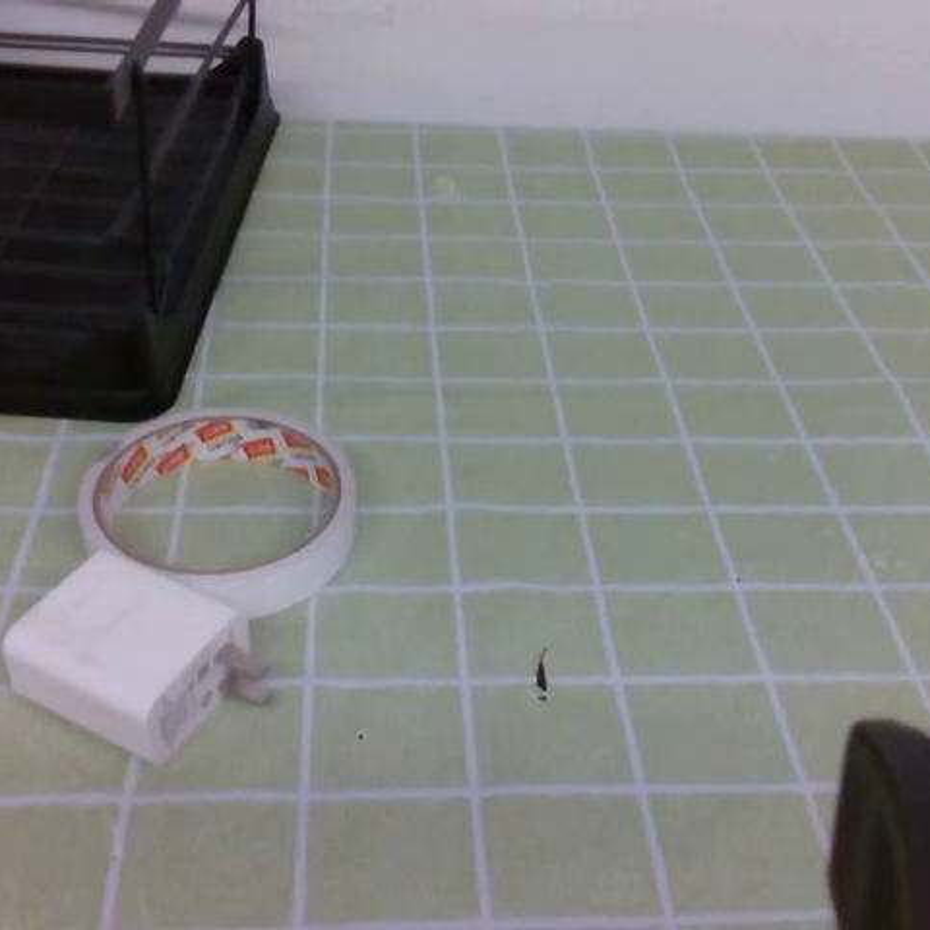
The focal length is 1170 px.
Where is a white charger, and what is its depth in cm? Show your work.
Pixel: (124, 650)
Edge pixels: (36, 604), (220, 700)
Size in pixels = √((220 − 36)² + (700 − 604)²) = 208 px
Actual size ≈ 6.1 cm
Distance from the camera = focal length × actual size ÷ size in pixels = 1170 × 6.1 ÷ 208 = 34.3 cm
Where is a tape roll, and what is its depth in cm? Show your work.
Pixel: (177, 440)
Edge pixels: (112, 455), (349, 549)
Size in pixels = √((349 − 112)² + (549 − 455)²) = 255 px
Actual size ≈ 9.6 cm
Distance from the camera = focal length × actual size ÷ size in pixels = 1170 × 9.6 ÷ 255 = 44.0 cm
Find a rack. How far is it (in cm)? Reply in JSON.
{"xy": [43, 214], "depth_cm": 55.0}
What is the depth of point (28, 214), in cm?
54.9
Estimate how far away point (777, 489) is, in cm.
46.2
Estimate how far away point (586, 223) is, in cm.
61.9
